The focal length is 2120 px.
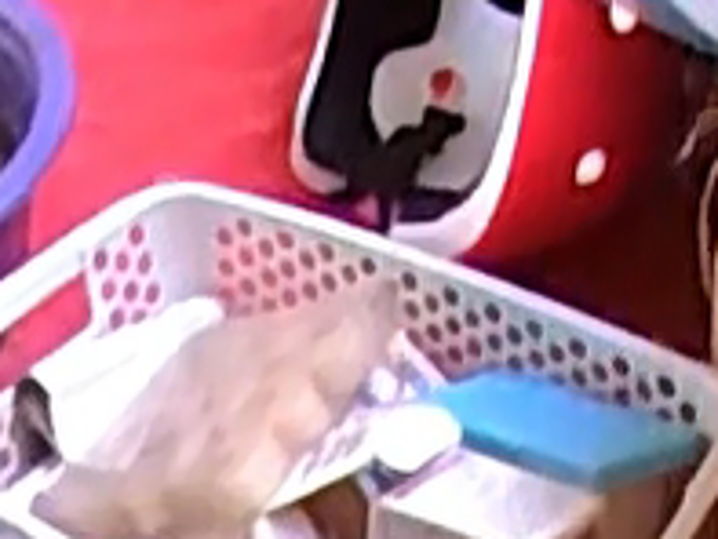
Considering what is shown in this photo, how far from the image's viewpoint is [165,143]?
1115mm

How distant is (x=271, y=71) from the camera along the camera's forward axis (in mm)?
1123

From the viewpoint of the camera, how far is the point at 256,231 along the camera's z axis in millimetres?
876

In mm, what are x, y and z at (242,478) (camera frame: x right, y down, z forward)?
(-40, 73, 743)

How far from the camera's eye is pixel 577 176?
0.86 m

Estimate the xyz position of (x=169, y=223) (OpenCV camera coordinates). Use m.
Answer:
(-0.077, -0.018, 0.880)

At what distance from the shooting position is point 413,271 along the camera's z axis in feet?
2.74

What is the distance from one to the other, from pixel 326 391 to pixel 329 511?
4.6 cm

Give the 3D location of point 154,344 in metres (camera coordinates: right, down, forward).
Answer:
(-0.083, 0.031, 0.877)

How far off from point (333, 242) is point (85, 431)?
12.4 cm

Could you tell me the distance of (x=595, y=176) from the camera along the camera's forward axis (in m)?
0.86

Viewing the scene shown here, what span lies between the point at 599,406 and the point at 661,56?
0.19 m

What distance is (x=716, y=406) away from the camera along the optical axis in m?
0.74

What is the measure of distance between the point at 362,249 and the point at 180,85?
0.31m

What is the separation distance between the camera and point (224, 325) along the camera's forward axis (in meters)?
0.86

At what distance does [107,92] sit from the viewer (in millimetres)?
1148

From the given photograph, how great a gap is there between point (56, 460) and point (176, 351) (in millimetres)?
64
